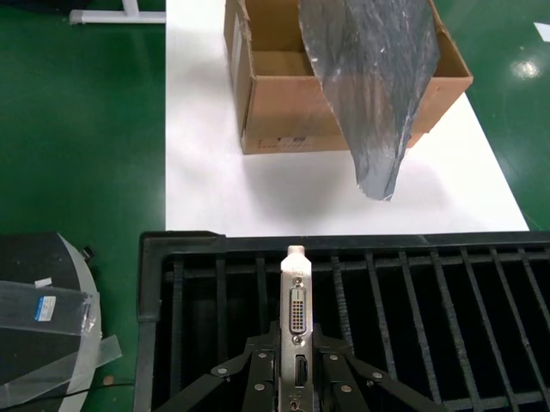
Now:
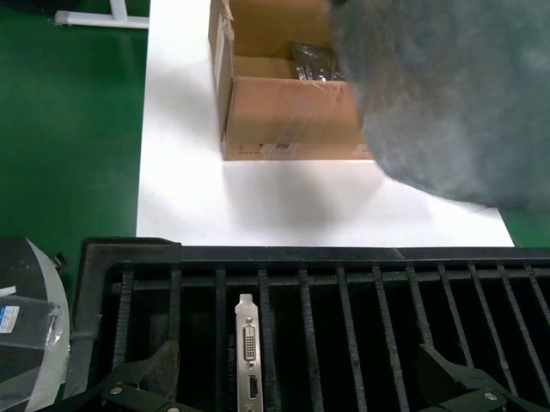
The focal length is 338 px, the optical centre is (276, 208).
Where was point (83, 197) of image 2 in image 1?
[106, 192]
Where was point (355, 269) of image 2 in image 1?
[382, 254]
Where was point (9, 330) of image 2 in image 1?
[48, 319]
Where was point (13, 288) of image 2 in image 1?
[49, 280]
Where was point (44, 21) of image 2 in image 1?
[59, 21]
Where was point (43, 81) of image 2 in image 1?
[61, 80]
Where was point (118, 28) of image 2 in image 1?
[130, 24]
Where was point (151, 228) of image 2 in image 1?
[185, 221]
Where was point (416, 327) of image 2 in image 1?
[440, 307]
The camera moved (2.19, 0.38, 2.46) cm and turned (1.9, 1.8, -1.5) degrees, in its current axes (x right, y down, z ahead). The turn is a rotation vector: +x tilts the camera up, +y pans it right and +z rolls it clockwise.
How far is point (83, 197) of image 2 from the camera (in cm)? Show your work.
Match in image 1: (106, 192)
Lens distortion: small
Without the rotation = (106, 192) rotated by (-1.9, -1.8, 1.5) degrees = (93, 198)
Parallax in x = 93 − 83 = 10 px
Pixels from centre = 93 − 276 = -183 px
Depth = (focal length × move right − pixels from centre × move ahead) ÷ parallax = (338 × 2.19 − (-183) × 2.46) ÷ 10 = (740.22 − (-450.18)) ÷ 10 = 1190.4 ÷ 10 = 119.0 cm
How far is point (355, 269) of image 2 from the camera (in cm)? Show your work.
Match in image 1: (382, 254)
Lens distortion: small
Without the rotation = (382, 254) rotated by (-1.9, -1.8, 1.5) degrees = (370, 268)
Parallax in x = 370 − 355 = 15 px
Pixels from centre = 370 − 276 = 94 px
Depth = (focal length × move right − pixels from centre × move ahead) ÷ parallax = (338 × 2.19 − 94 × 2.46) ÷ 15 = (740.22 − 231.24) ÷ 15 = 508.98 ÷ 15 = 33.9 cm
